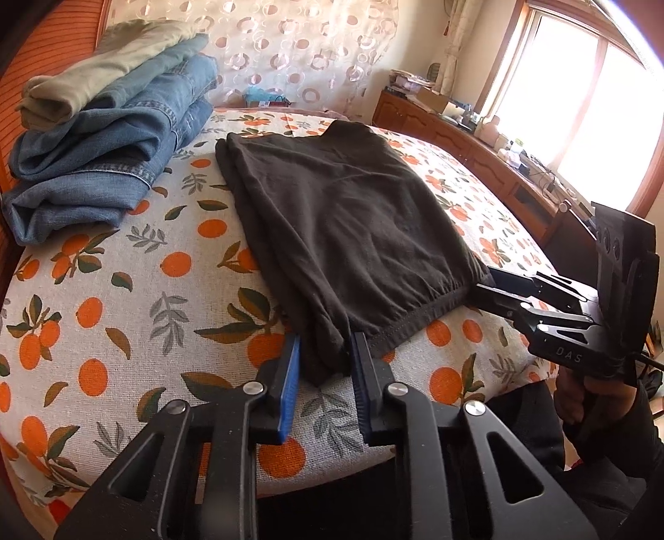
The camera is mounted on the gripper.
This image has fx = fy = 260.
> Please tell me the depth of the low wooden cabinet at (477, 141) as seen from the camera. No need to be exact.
1260 millimeters
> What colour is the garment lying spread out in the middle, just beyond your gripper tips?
The garment is a dark brownish grey.
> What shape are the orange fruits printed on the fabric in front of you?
The printed fruits are round.
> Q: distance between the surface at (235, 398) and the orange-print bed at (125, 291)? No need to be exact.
111 millimeters
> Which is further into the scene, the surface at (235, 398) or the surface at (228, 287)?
The surface at (228, 287)
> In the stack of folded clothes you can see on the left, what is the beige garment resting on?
The beige garment is resting on folded blue denim clothes.
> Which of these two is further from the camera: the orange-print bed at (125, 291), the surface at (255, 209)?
The surface at (255, 209)
